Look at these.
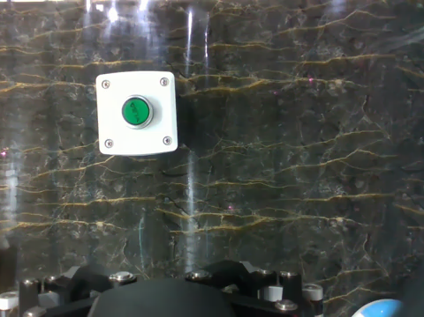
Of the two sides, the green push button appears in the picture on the left.
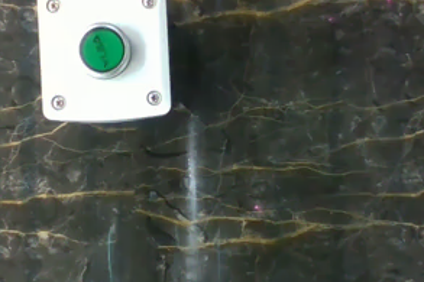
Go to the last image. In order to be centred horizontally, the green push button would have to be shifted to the right.
